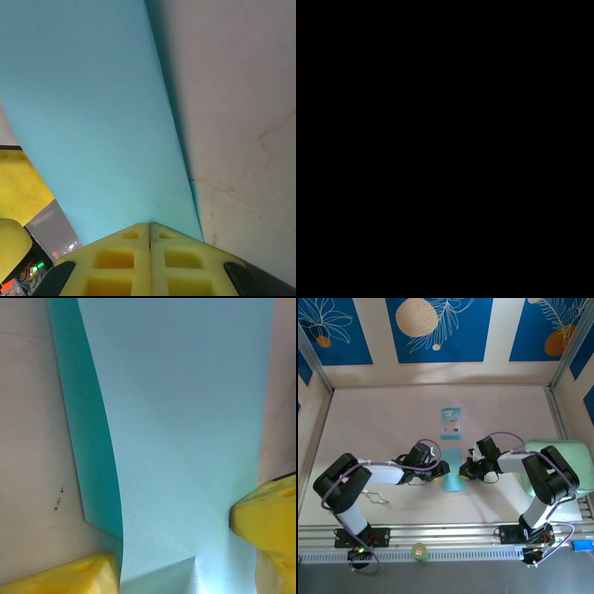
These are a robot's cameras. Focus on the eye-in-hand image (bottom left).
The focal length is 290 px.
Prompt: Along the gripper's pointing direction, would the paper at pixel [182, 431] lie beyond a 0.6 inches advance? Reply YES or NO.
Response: YES

